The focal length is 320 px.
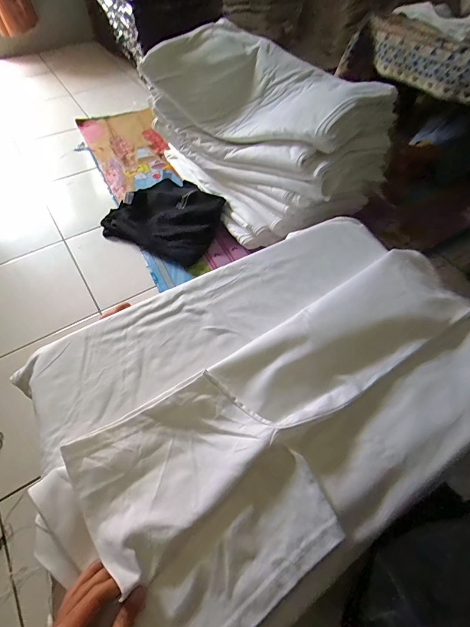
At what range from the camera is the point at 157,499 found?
0.34 meters

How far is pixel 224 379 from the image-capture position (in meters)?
0.42

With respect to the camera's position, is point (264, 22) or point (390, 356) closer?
point (390, 356)

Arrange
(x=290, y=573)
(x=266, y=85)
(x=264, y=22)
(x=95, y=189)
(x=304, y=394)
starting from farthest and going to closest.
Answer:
(x=95, y=189) > (x=264, y=22) > (x=266, y=85) > (x=304, y=394) > (x=290, y=573)

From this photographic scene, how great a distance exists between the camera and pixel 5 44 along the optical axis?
1.58 metres

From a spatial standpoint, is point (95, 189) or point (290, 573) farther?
point (95, 189)

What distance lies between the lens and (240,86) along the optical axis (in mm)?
915

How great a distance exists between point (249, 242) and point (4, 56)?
1882mm

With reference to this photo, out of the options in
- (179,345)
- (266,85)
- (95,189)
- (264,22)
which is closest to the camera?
(179,345)

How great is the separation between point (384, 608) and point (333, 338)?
0.34 meters

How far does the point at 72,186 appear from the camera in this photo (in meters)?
1.90

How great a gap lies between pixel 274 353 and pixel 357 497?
0.19 meters

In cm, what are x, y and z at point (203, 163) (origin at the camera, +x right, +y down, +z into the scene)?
(-9.3, -43.9, 94.9)

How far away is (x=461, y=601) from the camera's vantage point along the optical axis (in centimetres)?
38.4

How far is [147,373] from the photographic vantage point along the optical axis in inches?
17.44

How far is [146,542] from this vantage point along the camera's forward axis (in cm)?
31.5

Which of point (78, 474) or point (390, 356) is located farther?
point (390, 356)

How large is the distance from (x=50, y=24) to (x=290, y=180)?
5.833ft

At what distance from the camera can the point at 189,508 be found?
336 mm

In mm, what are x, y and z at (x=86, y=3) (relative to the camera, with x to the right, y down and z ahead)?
(-726, -1514, 1578)

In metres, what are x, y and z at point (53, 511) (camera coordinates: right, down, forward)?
(-0.185, 0.201, 0.328)

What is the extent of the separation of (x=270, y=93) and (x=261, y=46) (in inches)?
6.15

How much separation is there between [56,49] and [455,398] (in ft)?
7.61
